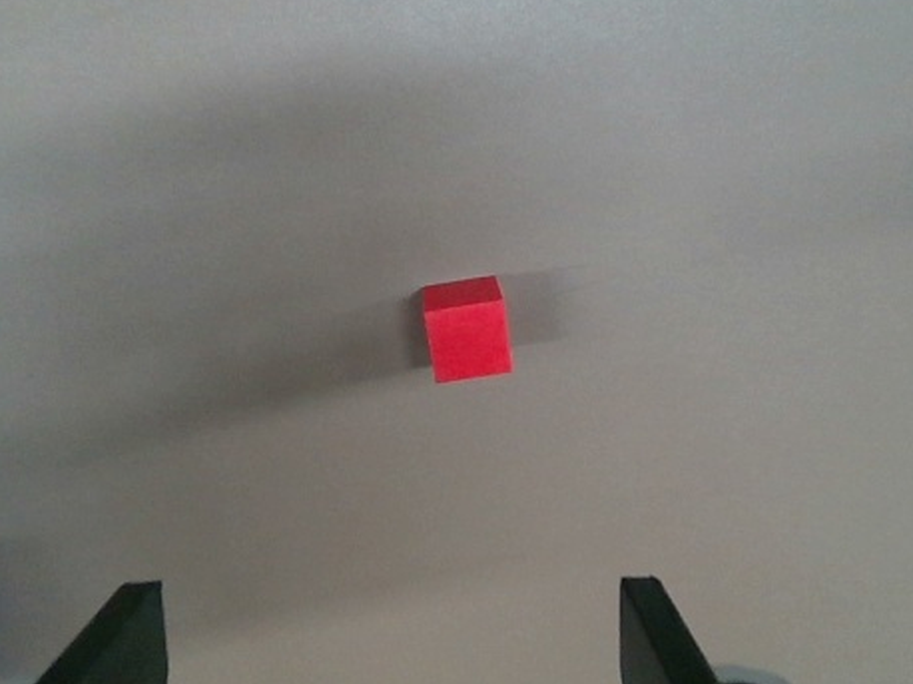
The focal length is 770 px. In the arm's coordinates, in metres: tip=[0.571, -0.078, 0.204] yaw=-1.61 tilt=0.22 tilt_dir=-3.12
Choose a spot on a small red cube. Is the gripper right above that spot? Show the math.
Small red cube: at (465, 314)
Where the gripper would land: (411, 289)
Offset right in the picture ≈ 0.024 m
Offset up in the picture ≈ -0.001 m
Picture right, in the arm's axes = (cos(yaw), sin(yaw)) = (cos(-1.61), sin(-1.61)) = (-0.039, -0.999)
Picture up, in the arm's axes = (-sin(yaw), cos(yaw)) = (0.999, -0.039)
Move = offset right × picture right + offset up × picture up = 0.024 × (-0.039, -0.999) + (-0.001) × (0.999, -0.039) = (-0.002, -0.024) m
Goal = tip + move = (0.571, -0.078) + (-0.002, -0.024) = (0.569, -0.102) m
Length of the move = √((-0.002)² + (-0.024)²) = 0.024 m
Lined up (within 0.02 m)? 0.024 ≥ 0.02, so no
